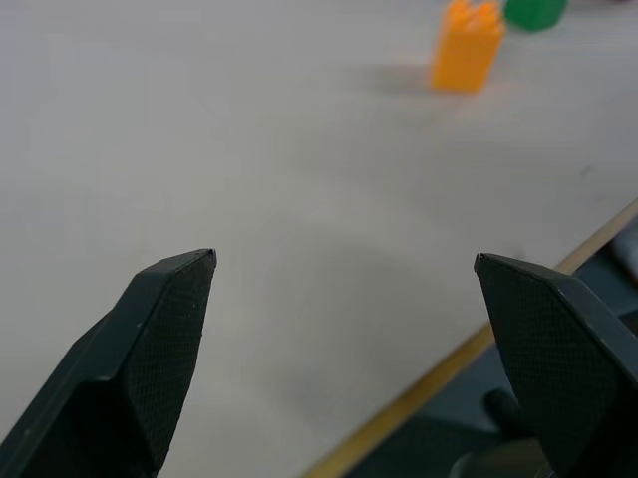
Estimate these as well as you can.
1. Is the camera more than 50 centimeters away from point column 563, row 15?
No.
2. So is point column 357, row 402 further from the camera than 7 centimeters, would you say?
Yes.
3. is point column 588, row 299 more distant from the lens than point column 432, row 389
No.
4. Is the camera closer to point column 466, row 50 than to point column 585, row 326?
No.
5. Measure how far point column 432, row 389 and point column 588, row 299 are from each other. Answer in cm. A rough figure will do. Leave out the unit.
7
